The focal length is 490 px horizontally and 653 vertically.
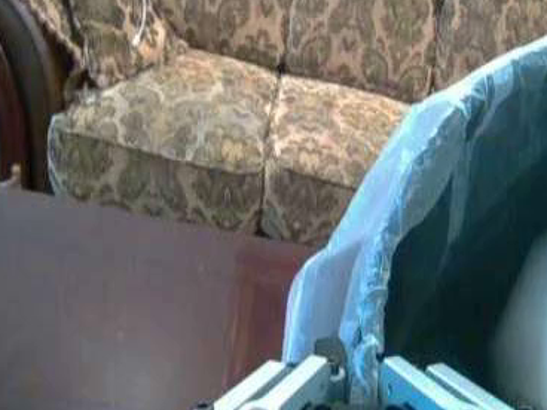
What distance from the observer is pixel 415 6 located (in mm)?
1625

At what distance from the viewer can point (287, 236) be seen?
4.021 ft

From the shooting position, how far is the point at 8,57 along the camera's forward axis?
1.198m

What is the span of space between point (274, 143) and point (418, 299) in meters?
1.021

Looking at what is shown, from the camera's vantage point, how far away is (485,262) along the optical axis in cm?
26.2

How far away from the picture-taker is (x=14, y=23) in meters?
1.177

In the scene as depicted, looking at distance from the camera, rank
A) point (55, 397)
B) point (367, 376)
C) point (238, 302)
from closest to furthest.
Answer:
point (367, 376) < point (55, 397) < point (238, 302)

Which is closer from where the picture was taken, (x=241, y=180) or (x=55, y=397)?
(x=55, y=397)

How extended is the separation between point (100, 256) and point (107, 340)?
0.151 meters

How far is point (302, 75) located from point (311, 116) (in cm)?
30.8

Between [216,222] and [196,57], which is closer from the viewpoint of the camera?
[216,222]

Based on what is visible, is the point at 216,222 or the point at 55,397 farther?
the point at 216,222

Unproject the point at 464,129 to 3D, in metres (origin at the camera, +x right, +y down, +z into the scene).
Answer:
(0.089, -0.026, 0.217)

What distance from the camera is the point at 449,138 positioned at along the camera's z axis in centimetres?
21.2

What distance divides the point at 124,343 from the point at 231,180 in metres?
0.615

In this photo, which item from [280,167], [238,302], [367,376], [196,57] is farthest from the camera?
[196,57]

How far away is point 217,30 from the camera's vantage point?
163.9 centimetres

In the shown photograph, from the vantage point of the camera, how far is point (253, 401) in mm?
159

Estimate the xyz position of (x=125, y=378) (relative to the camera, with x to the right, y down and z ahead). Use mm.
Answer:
(-169, 149, 577)

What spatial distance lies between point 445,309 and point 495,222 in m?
0.046

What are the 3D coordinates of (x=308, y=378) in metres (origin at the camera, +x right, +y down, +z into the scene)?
(0.012, 0.045, 0.168)

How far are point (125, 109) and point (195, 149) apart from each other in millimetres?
198

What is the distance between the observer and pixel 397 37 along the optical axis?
1.639 meters
